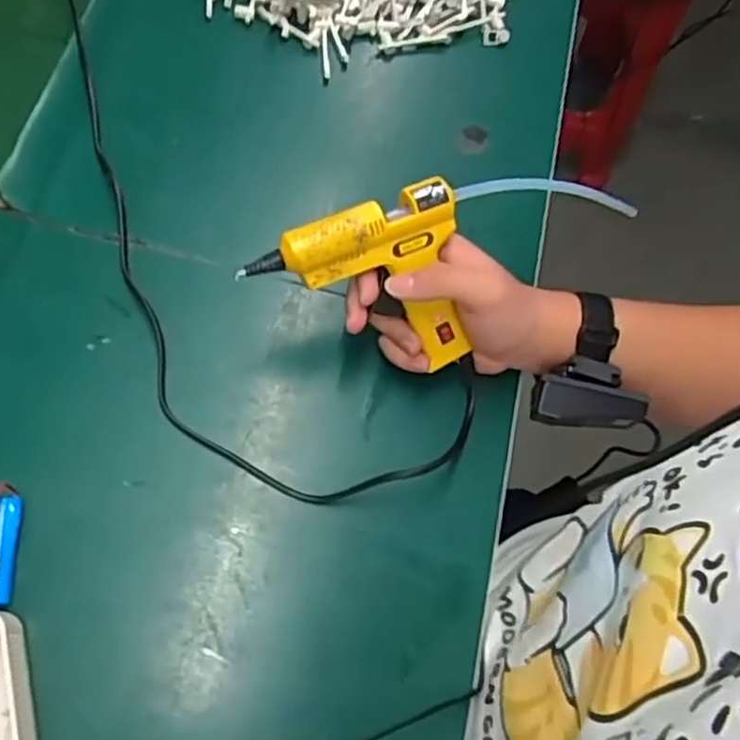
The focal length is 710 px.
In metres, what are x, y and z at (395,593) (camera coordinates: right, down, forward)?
(0.015, 0.150, 0.483)

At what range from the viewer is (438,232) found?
0.475 meters

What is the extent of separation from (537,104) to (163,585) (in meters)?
0.519

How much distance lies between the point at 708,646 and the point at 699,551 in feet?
0.147

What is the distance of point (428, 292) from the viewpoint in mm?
455

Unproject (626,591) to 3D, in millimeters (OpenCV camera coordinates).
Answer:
(128, 112, 375)

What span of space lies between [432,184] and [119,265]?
0.253 metres

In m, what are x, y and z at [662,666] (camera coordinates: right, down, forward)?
(0.125, 0.128, 0.322)

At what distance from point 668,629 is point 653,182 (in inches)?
58.92

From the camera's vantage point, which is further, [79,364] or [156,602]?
[79,364]

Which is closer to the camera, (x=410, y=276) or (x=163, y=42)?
(x=410, y=276)

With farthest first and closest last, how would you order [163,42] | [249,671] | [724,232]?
[724,232]
[163,42]
[249,671]

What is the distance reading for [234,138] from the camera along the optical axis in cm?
62.3

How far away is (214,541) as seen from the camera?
0.475 metres

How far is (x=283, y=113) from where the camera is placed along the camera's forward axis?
0.631m

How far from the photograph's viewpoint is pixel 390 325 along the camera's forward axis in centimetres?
50.6

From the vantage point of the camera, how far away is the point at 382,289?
0.475m

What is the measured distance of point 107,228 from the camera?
547 mm

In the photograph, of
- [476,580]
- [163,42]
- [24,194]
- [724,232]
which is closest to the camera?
[476,580]

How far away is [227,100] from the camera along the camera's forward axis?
621 millimetres

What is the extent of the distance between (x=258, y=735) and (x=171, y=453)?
0.624ft

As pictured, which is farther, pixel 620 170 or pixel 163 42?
pixel 620 170

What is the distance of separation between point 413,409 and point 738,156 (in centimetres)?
148.5
